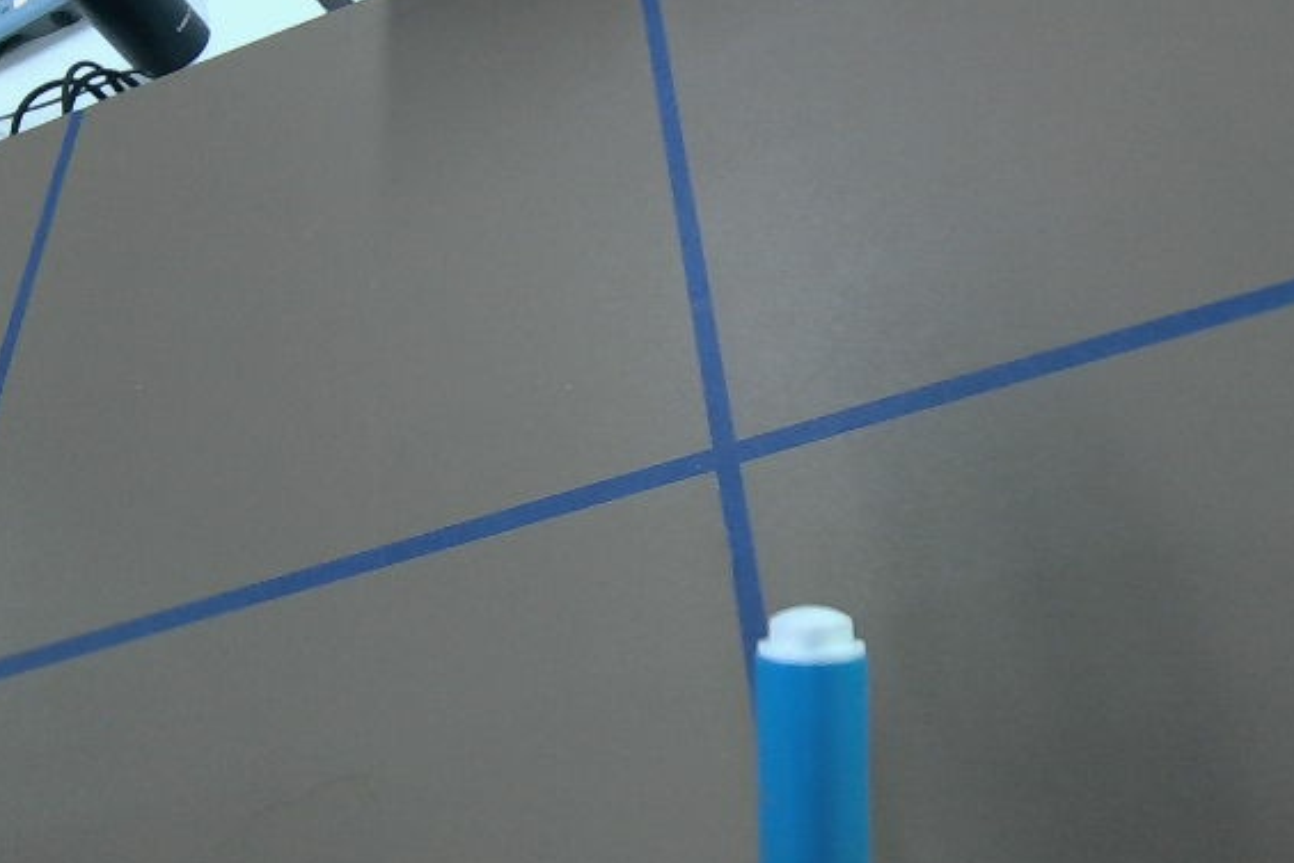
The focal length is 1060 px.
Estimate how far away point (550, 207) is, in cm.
56.5
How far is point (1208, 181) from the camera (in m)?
0.451
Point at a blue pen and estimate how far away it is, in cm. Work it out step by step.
Pixel: (809, 655)
Endpoints: (759, 769), (867, 767)
Size in pixels = sqrt((867 - 759)^2 + (769 - 767)^2) = 108 px
Physical size ≈ 1.4 cm
Distance = focal length * physical size / size in pixels = 1060 * 1.4 / 108 = 13.7 cm
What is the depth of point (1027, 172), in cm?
48.2
